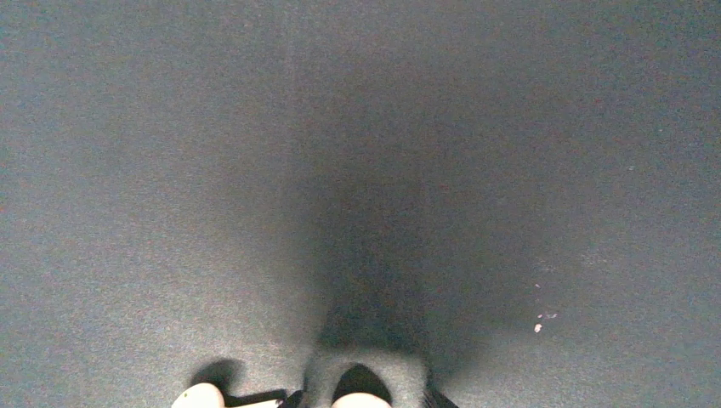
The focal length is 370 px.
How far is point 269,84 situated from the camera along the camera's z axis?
99mm

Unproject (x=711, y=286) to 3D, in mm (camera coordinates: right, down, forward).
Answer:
(98, 22, 101)

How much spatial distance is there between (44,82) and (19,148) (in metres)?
0.021

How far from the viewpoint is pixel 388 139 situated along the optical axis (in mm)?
100

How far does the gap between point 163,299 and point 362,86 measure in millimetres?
85

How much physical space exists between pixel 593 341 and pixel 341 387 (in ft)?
0.244

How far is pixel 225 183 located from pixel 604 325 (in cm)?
11.4

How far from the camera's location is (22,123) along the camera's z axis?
104mm

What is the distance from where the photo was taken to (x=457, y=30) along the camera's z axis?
9.5cm

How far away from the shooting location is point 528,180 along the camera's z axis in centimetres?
9.9

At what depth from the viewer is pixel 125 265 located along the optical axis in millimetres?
108

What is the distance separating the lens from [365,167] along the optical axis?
0.331ft

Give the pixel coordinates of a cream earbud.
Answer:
(361,402)

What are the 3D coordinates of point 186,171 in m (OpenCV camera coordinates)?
(-0.048, -0.010, 0.103)

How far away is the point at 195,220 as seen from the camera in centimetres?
10.5
